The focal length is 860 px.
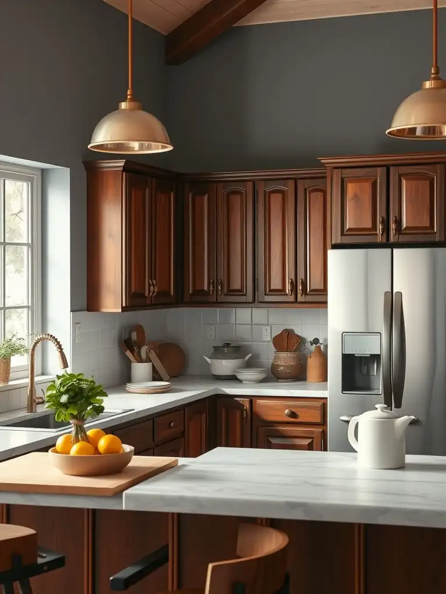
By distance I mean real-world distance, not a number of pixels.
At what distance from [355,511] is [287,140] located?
3.92 m

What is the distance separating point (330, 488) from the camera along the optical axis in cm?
246

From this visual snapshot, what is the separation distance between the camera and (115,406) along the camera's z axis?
4.46 metres

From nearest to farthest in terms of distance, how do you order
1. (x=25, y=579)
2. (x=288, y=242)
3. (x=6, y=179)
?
(x=25, y=579)
(x=6, y=179)
(x=288, y=242)

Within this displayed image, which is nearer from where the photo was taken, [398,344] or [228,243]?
[398,344]

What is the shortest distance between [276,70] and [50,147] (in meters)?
1.92

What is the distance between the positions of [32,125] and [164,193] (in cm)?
113

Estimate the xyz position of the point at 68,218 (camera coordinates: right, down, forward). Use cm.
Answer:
(-86, -44, 480)

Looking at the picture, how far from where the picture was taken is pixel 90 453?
2.67m

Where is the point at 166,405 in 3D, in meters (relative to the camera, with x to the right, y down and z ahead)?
(-0.31, 0.58, 4.64)

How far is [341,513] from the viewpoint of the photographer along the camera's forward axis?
2273 millimetres

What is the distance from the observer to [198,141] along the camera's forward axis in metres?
6.03

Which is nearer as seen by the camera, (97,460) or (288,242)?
(97,460)

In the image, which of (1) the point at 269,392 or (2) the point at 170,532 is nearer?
(2) the point at 170,532

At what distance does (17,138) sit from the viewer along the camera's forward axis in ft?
14.2

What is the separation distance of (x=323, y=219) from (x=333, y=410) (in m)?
1.23

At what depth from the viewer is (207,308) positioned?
6.02 meters

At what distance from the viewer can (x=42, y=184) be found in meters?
4.84

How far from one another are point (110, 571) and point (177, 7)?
400 centimetres

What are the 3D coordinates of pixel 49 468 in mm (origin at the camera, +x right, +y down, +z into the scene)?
(-553, 547, 2744)

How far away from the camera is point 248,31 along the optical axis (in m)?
5.90

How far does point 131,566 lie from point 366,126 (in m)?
4.04

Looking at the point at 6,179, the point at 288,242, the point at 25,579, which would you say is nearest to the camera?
the point at 25,579
